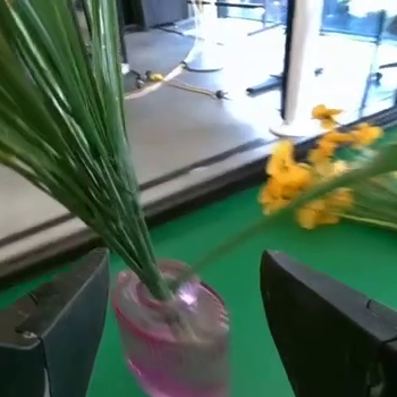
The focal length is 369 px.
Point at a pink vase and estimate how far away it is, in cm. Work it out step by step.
Pixel: (171, 330)
Edge pixels: (122, 339), (228, 339)
Span in the image = 228 − 122 = 106 px
True span ≈ 4.8 cm
Distance from the camera = focal length × true span ÷ span in the image = 369 × 4.8 ÷ 106 = 16.7 cm
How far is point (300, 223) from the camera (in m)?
0.32
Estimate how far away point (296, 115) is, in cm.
234.0
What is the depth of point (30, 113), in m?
0.11
